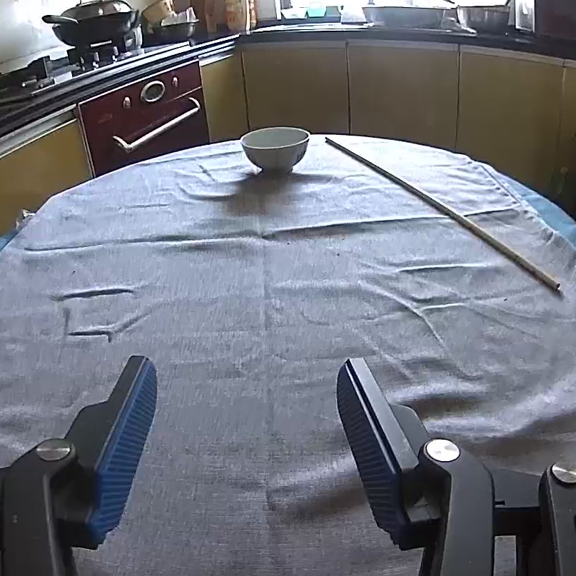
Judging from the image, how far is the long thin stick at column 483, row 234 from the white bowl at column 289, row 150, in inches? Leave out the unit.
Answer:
12.9
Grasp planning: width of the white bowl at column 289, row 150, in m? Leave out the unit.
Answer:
0.101
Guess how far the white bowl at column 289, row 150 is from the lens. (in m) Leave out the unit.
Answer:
0.682
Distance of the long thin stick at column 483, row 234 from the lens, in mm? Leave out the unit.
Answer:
493
